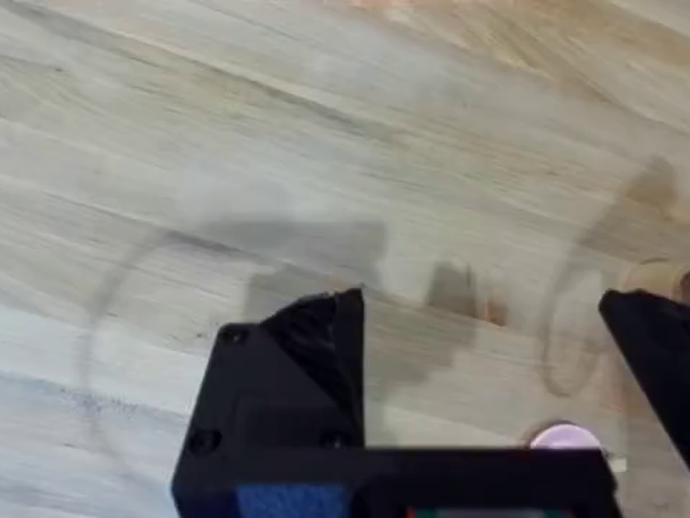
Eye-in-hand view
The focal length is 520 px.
| the pink plate at (x=559, y=435) to the point at (x=617, y=413) dist | 64 mm. |
| the point at (x=400, y=238) depth estimate | 452 mm. |
| distance from the point at (x=400, y=238) to the point at (x=442, y=281) | 53 mm. |
| measured depth of the pink plate at (x=559, y=435) | 456 mm. |
